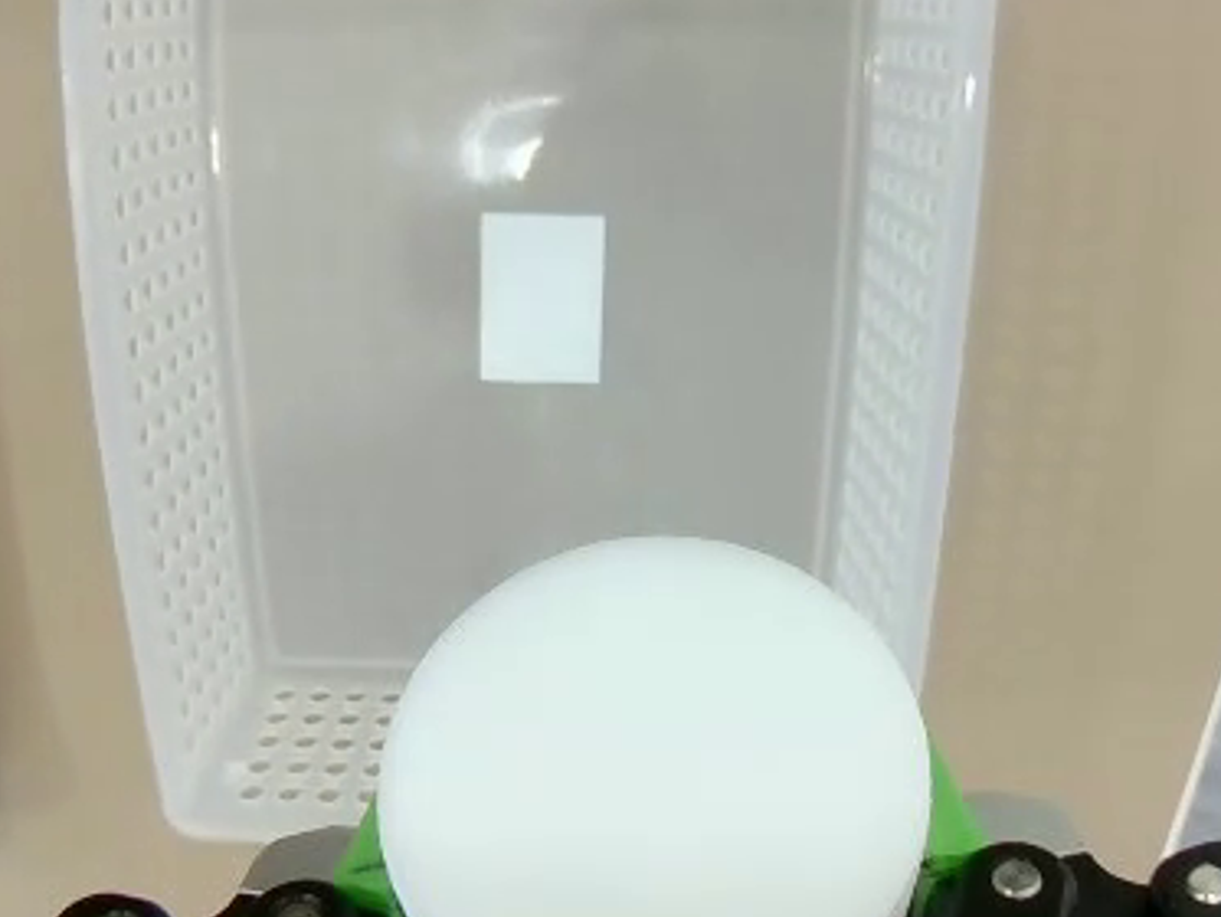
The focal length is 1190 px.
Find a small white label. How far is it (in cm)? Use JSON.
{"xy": [545, 293], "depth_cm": 34.0}
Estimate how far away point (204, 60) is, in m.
0.304
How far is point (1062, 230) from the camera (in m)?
0.341
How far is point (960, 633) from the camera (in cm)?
39.1
